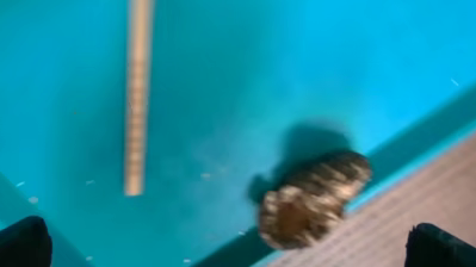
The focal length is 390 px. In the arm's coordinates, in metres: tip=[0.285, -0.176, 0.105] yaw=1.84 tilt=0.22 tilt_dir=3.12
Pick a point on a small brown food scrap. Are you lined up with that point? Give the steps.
Small brown food scrap: at (302, 207)
Where the gripper would land: (215, 113)
Error right in the picture ≈ 0.045 m
Error up in the picture ≈ -0.045 m
Picture right, in the arm's axes = (cos(yaw), sin(yaw)) = (cos(1.84), sin(1.84)) = (-0.266, 0.964)
Picture up, in the arm's axes = (-sin(yaw), cos(yaw)) = (-0.964, -0.266)
Move = error right × picture right + error up × picture up = 0.045 × (-0.266, 0.964) + (-0.045) × (-0.964, -0.266) = (0.031, 0.055) m
Goal = tip + move = (0.285, -0.176) + (0.031, 0.055) = (0.316, -0.121) m
Length of the move = √(0.031² + 0.055²) = 0.063 m
Lined up (within 0.02 m)? 0.063 ≥ 0.02, so no
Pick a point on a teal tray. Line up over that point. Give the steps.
Teal tray: at (365, 11)
Where the gripper would land: (215, 113)
Error right in the picture ≈ 0.075 m
Error up in the picture ≈ 0.054 m
Picture right, in the arm's axes = (cos(yaw), sin(yaw)) = (cos(1.84), sin(1.84)) = (-0.266, 0.964)
Picture up, in the arm's axes = (-sin(yaw), cos(yaw)) = (-0.964, -0.266)
Move = error right × picture right + error up × picture up = 0.075 × (-0.266, 0.964) + 0.054 × (-0.964, -0.266) = (-0.072, 0.058) m
Goal = tip + move = (0.285, -0.176) + (-0.072, 0.058) = (0.213, -0.118) m
Length of the move = √((-0.072)² + 0.058²) = 0.092 m
Lined up before moving (within 0.02 m)? 0.092 ≥ 0.02, so no
